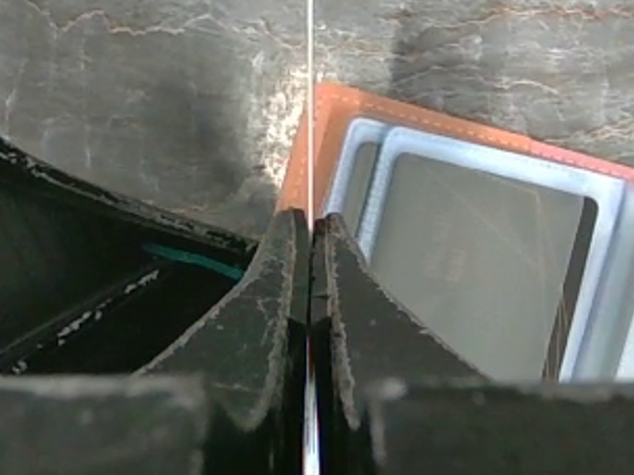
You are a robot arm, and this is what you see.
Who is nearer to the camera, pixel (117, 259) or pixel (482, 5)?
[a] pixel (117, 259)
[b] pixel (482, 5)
[a] pixel (117, 259)

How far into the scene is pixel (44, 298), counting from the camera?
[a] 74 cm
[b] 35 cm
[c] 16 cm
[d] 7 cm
[c] 16 cm

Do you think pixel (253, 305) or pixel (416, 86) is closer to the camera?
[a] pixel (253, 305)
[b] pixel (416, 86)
[a] pixel (253, 305)

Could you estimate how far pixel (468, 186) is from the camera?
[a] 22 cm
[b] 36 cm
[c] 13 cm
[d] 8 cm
[a] 22 cm

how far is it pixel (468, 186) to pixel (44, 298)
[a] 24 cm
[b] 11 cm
[b] 11 cm

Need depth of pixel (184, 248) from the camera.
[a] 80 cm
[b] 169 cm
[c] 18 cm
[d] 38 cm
[c] 18 cm

